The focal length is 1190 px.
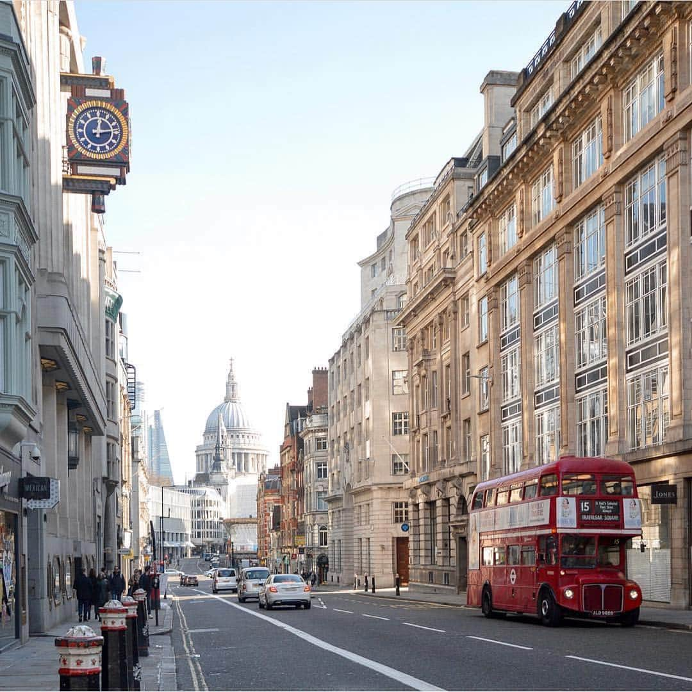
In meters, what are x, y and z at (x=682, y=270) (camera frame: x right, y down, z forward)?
(9.42, -2.12, 33.34)

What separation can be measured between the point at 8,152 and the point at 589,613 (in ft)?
52.2

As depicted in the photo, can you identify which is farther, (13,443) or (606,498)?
(606,498)

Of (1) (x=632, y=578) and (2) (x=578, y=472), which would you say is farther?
(1) (x=632, y=578)

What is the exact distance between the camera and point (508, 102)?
6016 centimetres

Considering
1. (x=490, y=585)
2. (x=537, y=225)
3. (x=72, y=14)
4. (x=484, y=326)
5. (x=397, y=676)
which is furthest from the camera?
(x=484, y=326)

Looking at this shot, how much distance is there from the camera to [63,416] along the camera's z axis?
1513 inches

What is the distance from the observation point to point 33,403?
2759 cm

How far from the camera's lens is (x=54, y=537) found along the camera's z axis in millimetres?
34094

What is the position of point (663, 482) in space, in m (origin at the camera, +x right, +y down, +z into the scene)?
(9.19, 3.94, 34.50)

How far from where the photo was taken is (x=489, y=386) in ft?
181

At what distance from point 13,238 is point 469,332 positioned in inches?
1621

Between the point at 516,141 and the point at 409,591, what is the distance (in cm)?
2746

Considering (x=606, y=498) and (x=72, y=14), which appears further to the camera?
(x=72, y=14)

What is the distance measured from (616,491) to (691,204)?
32.6 feet

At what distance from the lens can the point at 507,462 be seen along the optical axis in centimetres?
5281

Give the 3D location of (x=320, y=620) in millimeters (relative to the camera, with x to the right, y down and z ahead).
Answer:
(-702, 7430, 32250)

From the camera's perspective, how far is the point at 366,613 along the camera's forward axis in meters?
36.7

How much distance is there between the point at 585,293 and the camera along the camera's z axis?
4228 cm

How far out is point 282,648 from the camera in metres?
21.7

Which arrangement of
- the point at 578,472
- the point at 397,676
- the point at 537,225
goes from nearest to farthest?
the point at 397,676 → the point at 578,472 → the point at 537,225

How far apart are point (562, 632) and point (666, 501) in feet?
29.8

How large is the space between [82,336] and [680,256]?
1796 cm
